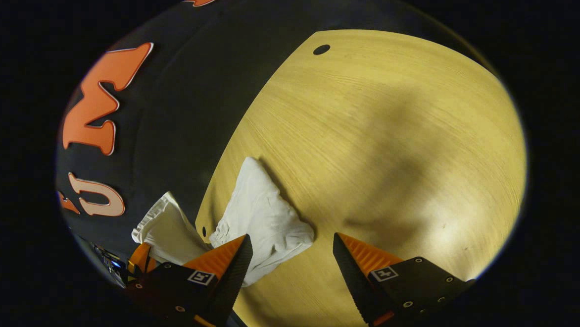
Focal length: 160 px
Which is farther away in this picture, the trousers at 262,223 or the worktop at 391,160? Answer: The trousers.
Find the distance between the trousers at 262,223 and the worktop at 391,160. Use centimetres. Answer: Just about 20.3 centimetres.
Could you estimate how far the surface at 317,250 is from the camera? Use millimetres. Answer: About 192 millimetres from the camera.
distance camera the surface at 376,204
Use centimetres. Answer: Estimated at 16.1 centimetres.
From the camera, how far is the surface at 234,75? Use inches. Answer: Estimated at 15.4 inches.
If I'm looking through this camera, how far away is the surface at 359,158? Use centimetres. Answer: The depth is 19.3 centimetres.
